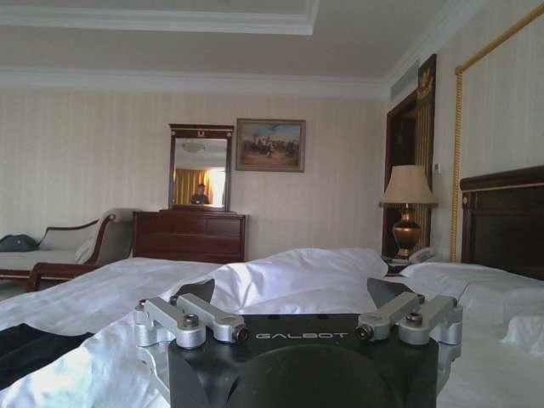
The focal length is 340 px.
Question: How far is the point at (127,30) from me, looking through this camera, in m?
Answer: 2.942 m.

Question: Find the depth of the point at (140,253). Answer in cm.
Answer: 345.2 cm.

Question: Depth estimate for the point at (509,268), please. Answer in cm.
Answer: 172.1 cm.

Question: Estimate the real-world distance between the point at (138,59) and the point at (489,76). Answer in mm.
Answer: 3223 mm.

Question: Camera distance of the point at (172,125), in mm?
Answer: 3787 mm.

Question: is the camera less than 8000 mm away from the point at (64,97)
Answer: Yep.

